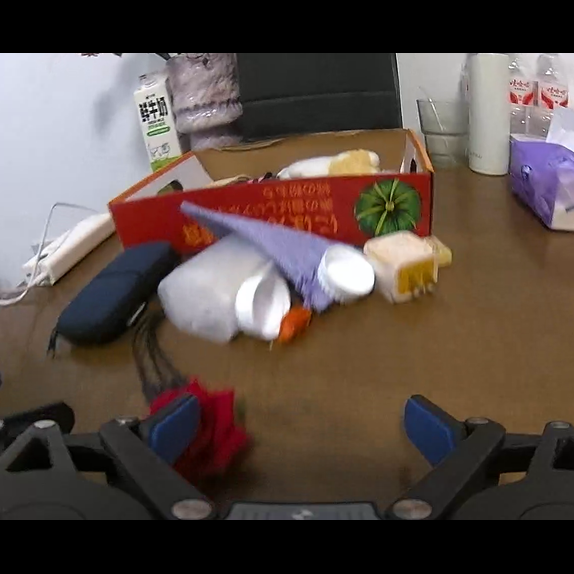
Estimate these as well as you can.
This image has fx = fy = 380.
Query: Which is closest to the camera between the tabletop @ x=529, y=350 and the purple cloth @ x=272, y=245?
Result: The tabletop.
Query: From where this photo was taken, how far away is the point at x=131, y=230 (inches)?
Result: 14.8 in.
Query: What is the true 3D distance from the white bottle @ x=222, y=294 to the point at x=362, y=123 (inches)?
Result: 16.3 in.
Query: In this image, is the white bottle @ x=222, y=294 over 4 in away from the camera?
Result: Yes.
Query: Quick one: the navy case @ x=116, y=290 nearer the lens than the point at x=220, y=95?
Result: Yes.
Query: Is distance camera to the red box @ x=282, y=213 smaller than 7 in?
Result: No.
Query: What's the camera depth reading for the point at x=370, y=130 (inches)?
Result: 18.8 in.
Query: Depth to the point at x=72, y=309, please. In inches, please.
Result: 11.1 in.
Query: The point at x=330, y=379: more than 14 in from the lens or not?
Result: No.
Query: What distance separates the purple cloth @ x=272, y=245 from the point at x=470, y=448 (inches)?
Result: 8.3 in.
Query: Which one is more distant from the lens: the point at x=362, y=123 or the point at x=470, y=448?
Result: The point at x=362, y=123.
